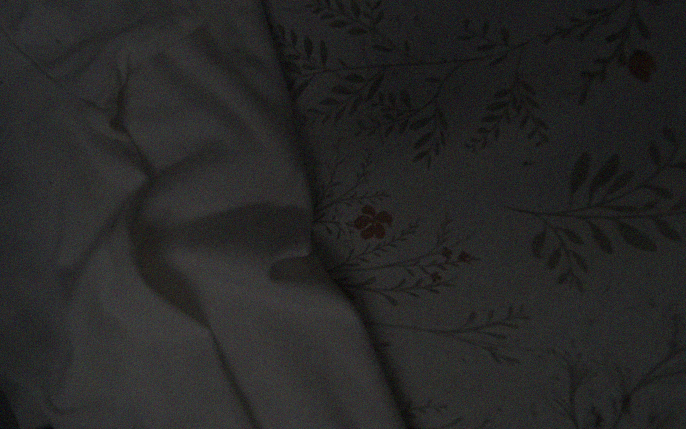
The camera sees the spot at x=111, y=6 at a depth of 19.8 cm.
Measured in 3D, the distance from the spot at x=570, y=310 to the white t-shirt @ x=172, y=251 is 16.5 cm.
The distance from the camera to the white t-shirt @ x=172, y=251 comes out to 18.9 cm.
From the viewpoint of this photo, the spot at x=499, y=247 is 17.4 cm away.
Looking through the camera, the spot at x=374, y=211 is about 18.4 cm away.
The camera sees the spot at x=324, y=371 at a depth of 18.1 cm.
